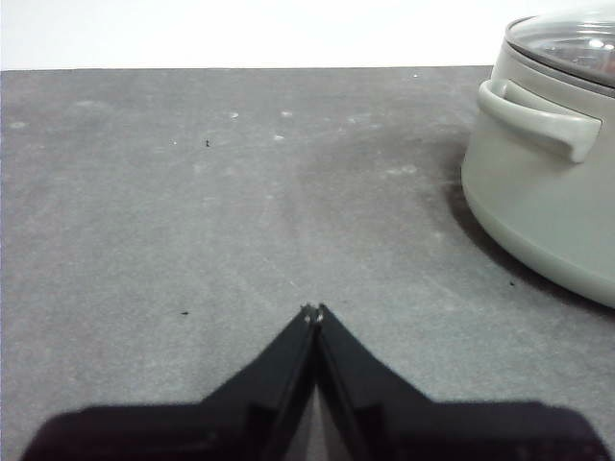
[request] Point to a pot.
[reply] (537, 192)
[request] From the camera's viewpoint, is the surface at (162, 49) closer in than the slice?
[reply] Not found
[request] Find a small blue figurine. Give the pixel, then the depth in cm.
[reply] No small blue figurine visible
